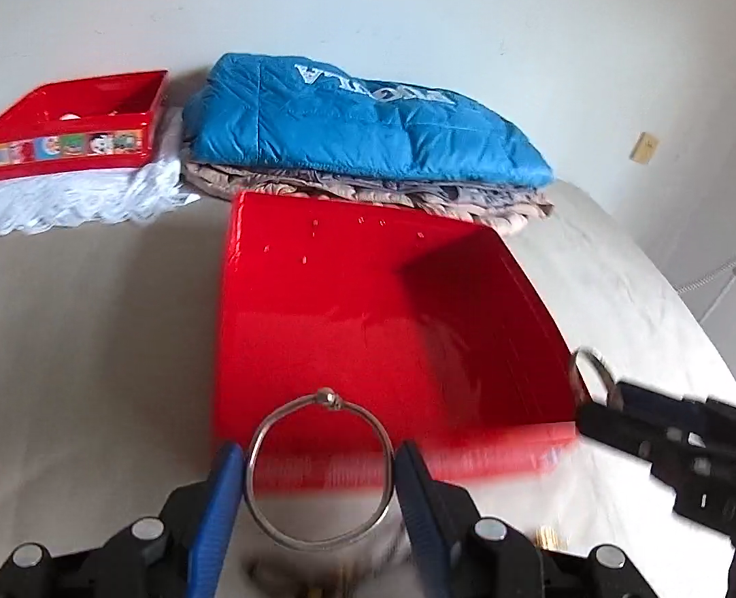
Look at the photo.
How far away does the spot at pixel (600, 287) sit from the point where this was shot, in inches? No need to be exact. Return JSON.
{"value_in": 22}
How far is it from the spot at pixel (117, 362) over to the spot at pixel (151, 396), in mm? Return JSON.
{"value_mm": 41}
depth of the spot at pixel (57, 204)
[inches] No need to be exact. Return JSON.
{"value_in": 13}
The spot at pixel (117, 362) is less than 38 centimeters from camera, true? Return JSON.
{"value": true}
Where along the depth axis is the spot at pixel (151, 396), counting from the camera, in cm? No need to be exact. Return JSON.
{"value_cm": 24}
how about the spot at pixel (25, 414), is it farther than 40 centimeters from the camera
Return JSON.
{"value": false}
